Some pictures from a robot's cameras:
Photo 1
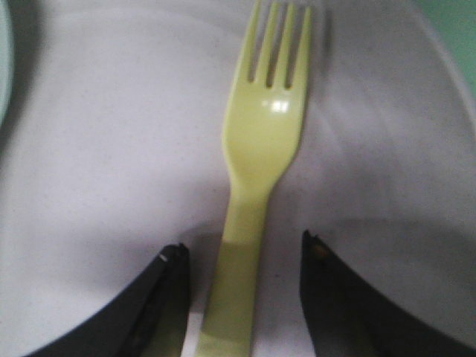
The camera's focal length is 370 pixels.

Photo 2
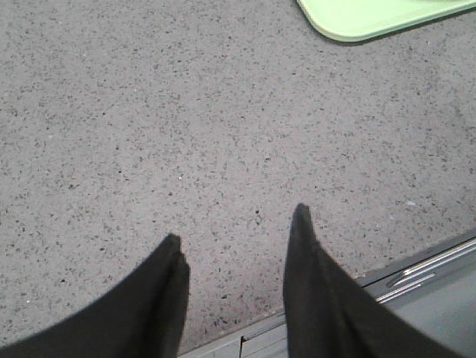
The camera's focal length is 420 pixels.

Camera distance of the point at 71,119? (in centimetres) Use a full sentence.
Relative to the camera, the point at 71,119 sits at a depth of 32 cm.
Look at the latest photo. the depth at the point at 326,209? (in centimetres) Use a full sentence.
The distance between the camera and the point at 326,209 comes out to 28 cm.
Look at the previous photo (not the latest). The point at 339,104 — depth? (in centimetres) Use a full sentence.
The distance between the lens and the point at 339,104 is 12 cm.
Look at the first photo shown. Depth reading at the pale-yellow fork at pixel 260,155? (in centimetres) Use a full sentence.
The camera is separated from the pale-yellow fork at pixel 260,155 by 12 cm.
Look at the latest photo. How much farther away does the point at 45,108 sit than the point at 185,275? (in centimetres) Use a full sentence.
The depth gap between the point at 185,275 and the farther point at 45,108 is 21 cm.
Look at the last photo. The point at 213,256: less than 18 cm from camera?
no
